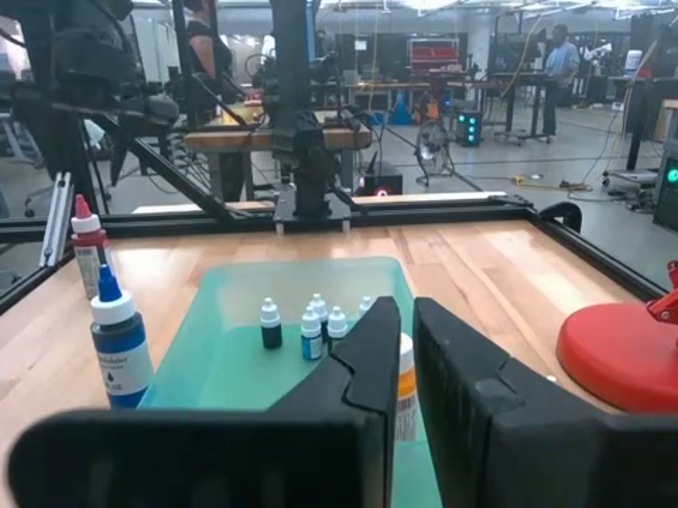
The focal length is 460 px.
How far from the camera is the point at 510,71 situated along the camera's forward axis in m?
4.218

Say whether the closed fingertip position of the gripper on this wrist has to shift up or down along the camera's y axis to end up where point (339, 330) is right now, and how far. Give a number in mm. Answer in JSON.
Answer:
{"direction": "down", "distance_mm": 50}

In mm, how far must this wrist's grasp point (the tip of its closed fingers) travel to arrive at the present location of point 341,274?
355

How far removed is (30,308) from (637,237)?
3.563m

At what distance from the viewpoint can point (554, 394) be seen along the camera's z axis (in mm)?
63

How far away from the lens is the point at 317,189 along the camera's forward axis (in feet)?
2.474

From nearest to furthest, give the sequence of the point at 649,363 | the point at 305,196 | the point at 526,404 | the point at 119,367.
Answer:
1. the point at 526,404
2. the point at 119,367
3. the point at 649,363
4. the point at 305,196

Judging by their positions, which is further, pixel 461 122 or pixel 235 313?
pixel 461 122

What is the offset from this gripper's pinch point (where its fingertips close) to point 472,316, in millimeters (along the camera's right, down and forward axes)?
(127, 48, 373)

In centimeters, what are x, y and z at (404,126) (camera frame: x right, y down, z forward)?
(61.5, -119.0, 423.9)

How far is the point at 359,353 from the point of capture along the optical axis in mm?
77

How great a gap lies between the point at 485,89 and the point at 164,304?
14.370ft

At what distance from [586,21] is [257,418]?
511.8 cm

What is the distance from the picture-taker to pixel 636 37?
12.571ft

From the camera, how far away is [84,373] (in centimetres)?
41.1

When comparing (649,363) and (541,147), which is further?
(541,147)

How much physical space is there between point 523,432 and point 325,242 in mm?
664

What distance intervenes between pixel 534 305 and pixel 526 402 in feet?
1.577

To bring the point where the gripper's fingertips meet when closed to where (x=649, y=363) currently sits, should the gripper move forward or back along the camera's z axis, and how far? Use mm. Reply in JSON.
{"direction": "forward", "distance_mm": 239}

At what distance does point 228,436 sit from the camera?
35 millimetres

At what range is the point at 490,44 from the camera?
408.4cm

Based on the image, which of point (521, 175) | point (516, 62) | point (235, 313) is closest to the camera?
point (235, 313)

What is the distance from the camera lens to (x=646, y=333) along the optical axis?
38.6 cm

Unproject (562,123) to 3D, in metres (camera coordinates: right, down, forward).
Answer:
(2.451, -1.430, 4.874)

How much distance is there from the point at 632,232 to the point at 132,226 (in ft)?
11.526

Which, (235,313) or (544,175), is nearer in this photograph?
(235,313)

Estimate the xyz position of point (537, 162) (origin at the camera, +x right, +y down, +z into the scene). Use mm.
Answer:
(1832, -841, 4128)
